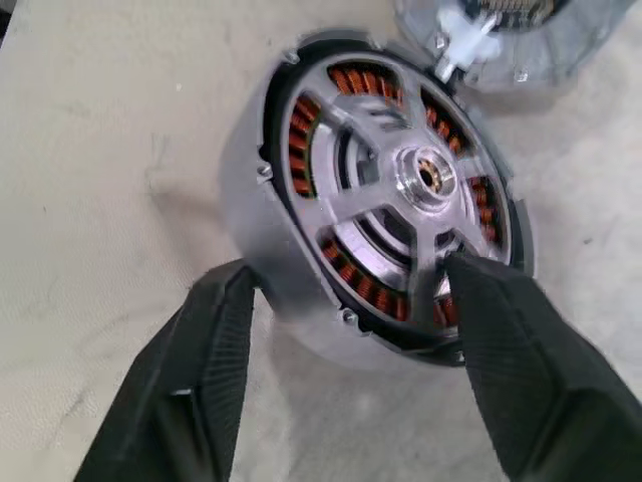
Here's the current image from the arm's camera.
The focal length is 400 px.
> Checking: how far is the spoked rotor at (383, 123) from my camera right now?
Looks like 114 mm.
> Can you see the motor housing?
yep
